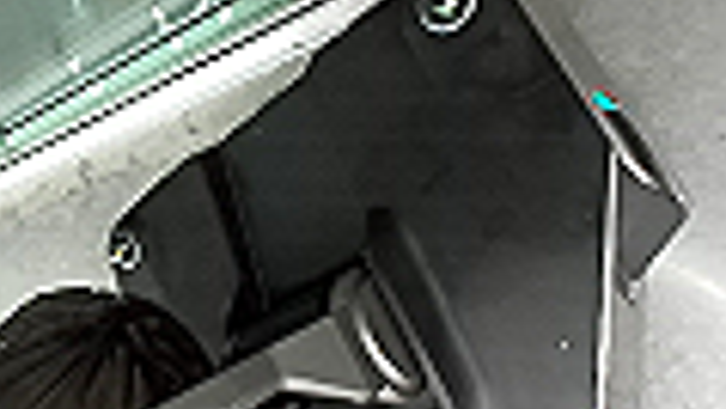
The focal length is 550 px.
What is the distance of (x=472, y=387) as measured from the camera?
1.694 feet

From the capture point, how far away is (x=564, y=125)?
474 mm

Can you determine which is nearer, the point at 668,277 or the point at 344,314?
the point at 344,314

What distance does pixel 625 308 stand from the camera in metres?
0.475

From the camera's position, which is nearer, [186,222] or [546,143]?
[546,143]

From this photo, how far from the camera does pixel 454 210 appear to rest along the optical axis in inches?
20.38

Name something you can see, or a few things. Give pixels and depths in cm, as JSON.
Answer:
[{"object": "bag", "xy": [45, 375], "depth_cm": 38.2}]

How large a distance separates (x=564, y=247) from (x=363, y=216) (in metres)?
0.188

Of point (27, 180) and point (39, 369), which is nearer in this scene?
point (39, 369)

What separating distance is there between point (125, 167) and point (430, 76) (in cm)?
87.6

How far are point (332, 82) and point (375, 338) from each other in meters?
0.270

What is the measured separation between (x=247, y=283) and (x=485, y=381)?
11.21 inches

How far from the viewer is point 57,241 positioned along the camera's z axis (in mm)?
1305

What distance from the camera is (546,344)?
49.0cm

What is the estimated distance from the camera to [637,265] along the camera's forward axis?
0.474 m

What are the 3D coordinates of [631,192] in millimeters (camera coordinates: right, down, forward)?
(215, -10, 459)

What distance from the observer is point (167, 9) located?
2.948 feet

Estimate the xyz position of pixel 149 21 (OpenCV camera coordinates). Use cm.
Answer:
(-36.9, -31.8, 92.4)
